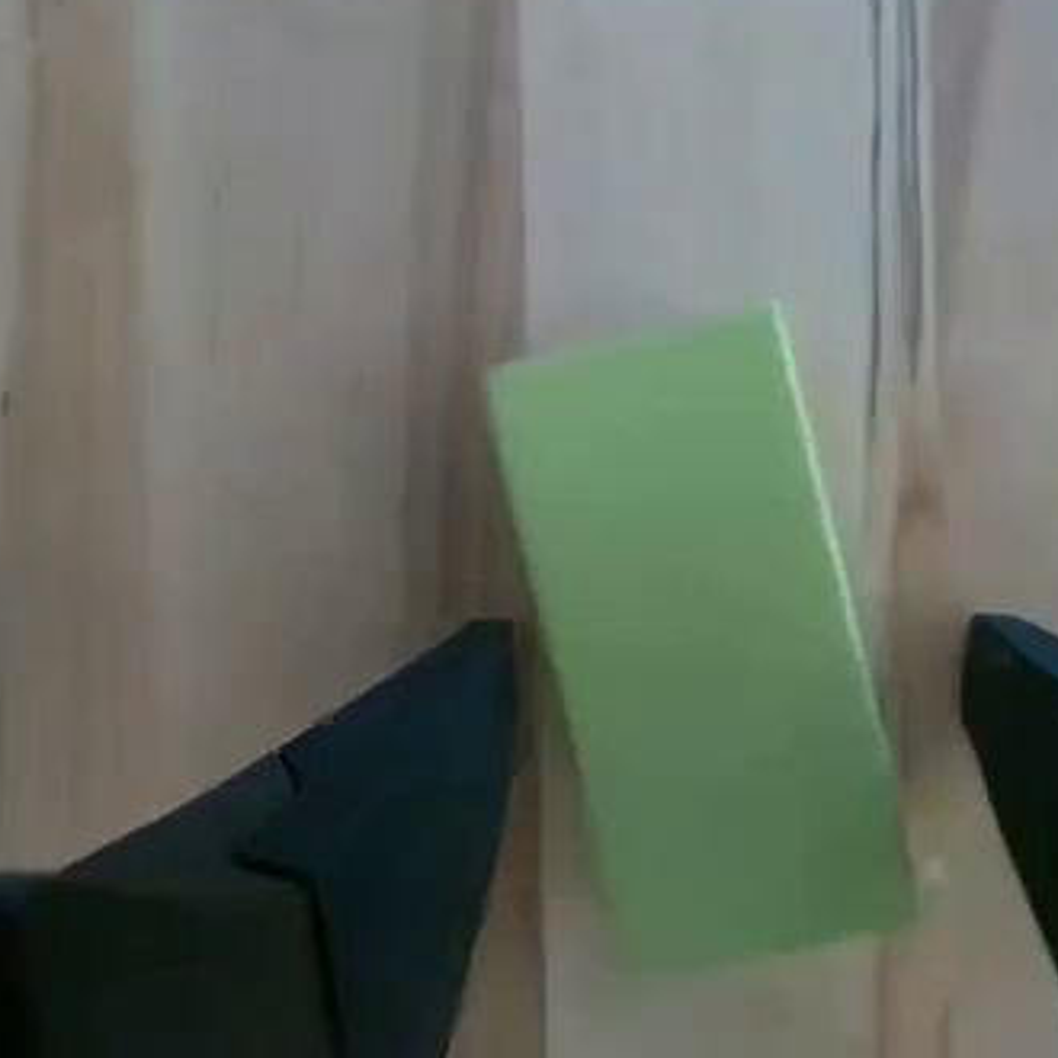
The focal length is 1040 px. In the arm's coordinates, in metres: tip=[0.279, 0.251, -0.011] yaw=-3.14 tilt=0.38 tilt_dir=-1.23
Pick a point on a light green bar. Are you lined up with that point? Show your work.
Light green bar: pixel (706, 690)
Going straight down, the gripper lands at: (763, 661)
Gap right in the picture ≈ -0.005 m
Gap up in the picture ≈ 0.000 m
Picture right, in the arm's axes = (cos(yaw), sin(yaw)) = (cos(-3.14), sin(-3.14)) = (-1.000, -0.002)
Picture up, in the arm's axes = (-sin(yaw), cos(yaw)) = (0.002, -1.000)
Move = gap right × picture right + gap up × picture up = -0.005 × (-1.000, -0.002) + 0.000 × (0.002, -1.000) = (0.005, 0.000) m
New position = tip + move = (0.279, 0.251) + (0.005, 0.000) = (0.284, 0.251) m
Distance to move = √(0.005² + 0.000²) = 0.005 m
Lined up (within 0.02 m)? 0.005 < 0.02, so yes
